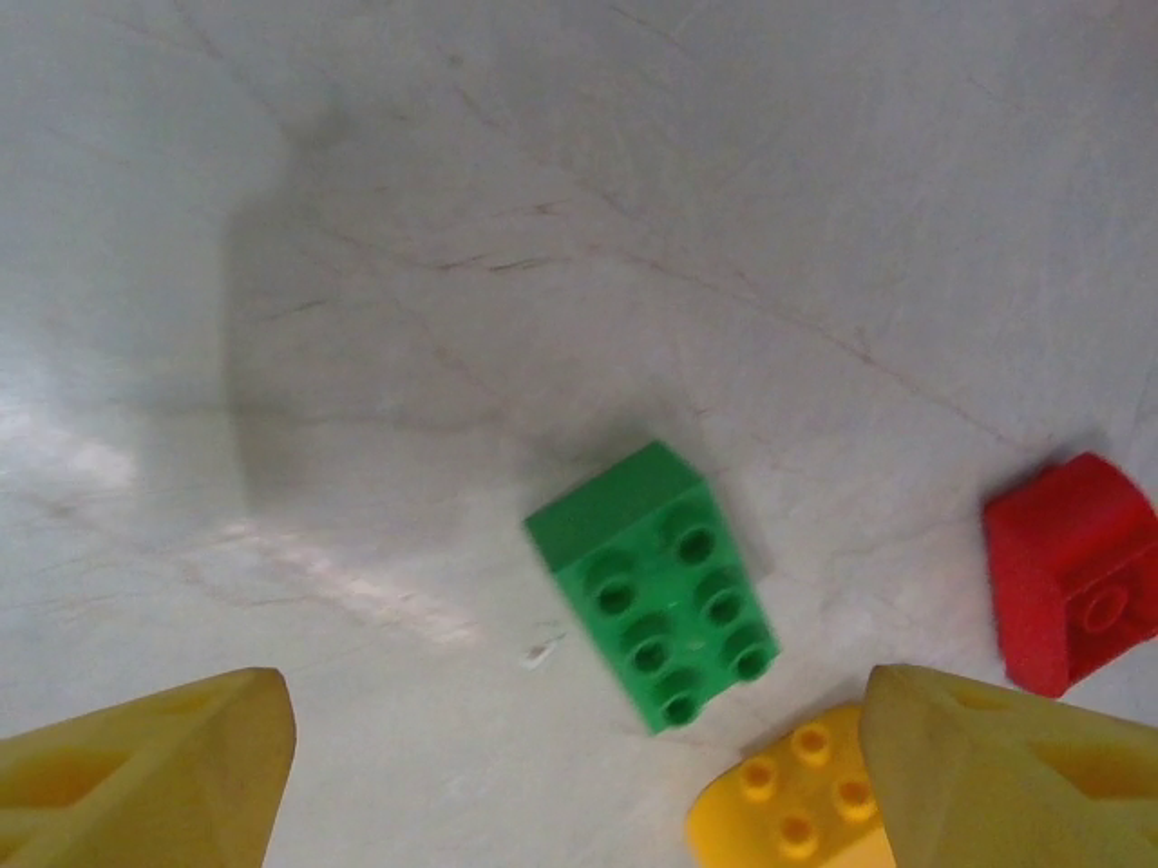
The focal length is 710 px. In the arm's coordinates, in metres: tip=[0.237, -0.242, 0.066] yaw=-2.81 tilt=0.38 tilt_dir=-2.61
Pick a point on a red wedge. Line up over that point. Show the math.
Red wedge: at (1072, 570)
Going straight down, the gripper lands at: (480, 537)
Gap right in the picture ~ 0.131 m
Gap up in the picture ~ -0.023 m
Picture right, in the arm's axes = (cos(yaw), sin(yaw)) = (cos(-2.81), sin(-2.81)) = (-0.946, -0.326)
Picture up, in the arm's axes = (-sin(yaw), cos(yaw)) = (0.326, -0.946)
Move = gap right * picture right + gap up * picture up = 0.131 * (-0.946, -0.326) + (-0.023) * (0.326, -0.946) = (-0.131, -0.021) m
Goal = tip + move = (0.237, -0.242) + (-0.131, -0.021) = (0.106, -0.263) m
Length of the move = sqrt((-0.131)**2 + (-0.021)**2) = 0.133 m
Lined up already (within 0.02 m)? 0.133 >= 0.02, so no
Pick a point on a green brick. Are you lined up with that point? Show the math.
Green brick: at (655, 590)
Going straight down, the gripper lands at: (480, 537)
Gap right in the picture ~ 0.027 m
Gap up in the picture ~ -0.006 m
Picture right, in the arm's axes = (cos(yaw), sin(yaw)) = (cos(-2.81), sin(-2.81)) = (-0.946, -0.326)
Picture up, in the arm's axes = (-sin(yaw), cos(yaw)) = (0.326, -0.946)
Move = gap right * picture right + gap up * picture up = 0.027 * (-0.946, -0.326) + (-0.006) * (0.326, -0.946) = (-0.027, -0.003) m
Goal = tip + move = (0.237, -0.242) + (-0.027, -0.003) = (0.210, -0.245) m
Length of the move = sqrt((-0.027)**2 + (-0.003)**2) = 0.027 m
Lined up (within 0.02 m)? 0.027 >= 0.02, so no
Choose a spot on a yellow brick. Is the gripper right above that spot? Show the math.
Yellow brick: at (787, 816)
Going straight down, the gripper lands at: (480, 537)
Gap right in the picture ~ 0.063 m
Gap up in the picture ~ -0.076 m
Picture right, in the arm's axes = (cos(yaw), sin(yaw)) = (cos(-2.81), sin(-2.81)) = (-0.946, -0.326)
Picture up, in the arm's axes = (-sin(yaw), cos(yaw)) = (0.326, -0.946)
Move = gap right * picture right + gap up * picture up = 0.063 * (-0.946, -0.326) + (-0.076) * (0.326, -0.946) = (-0.084, 0.051) m
Goal = tip + move = (0.237, -0.242) + (-0.084, 0.051) = (0.153, -0.191) m
Length of the move = sqrt((-0.084)**2 + 0.051**2) = 0.098 m
Lined up (within 0.02 m)? 0.098 >= 0.02, so no
